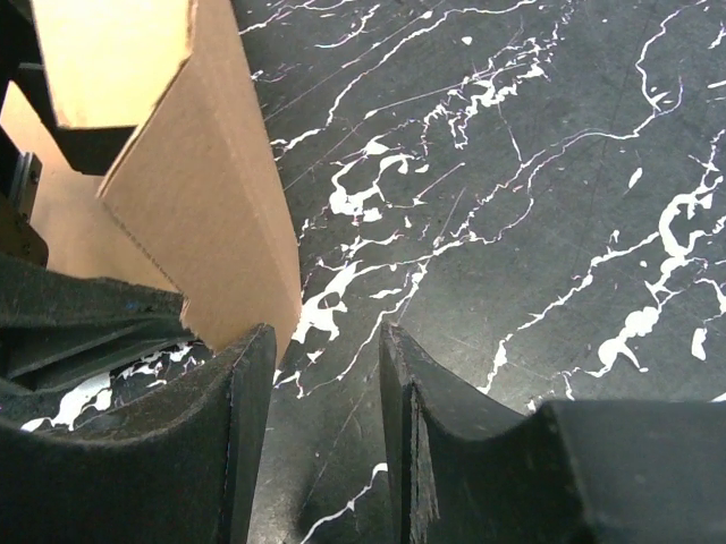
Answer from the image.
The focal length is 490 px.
- what is distance of the spot at (169,186) to the camera
[A] 4.4 cm
[B] 6.9 cm
[C] 10.9 cm
[D] 2.8 cm
- [C] 10.9 cm
- What is the direct line distance between the spot at (31,422) and the spot at (377,493)?
[A] 14.3 cm
[B] 21.7 cm
- [A] 14.3 cm
- What's the depth of the spot at (606,366) in this frame?
[A] 8.1 cm
[B] 17.5 cm
[C] 37.8 cm
[D] 81.6 cm
- [B] 17.5 cm
- Depth estimate for the spot at (31,422), please.
[A] 19.4 cm
[B] 81.7 cm
[C] 39.8 cm
- [A] 19.4 cm
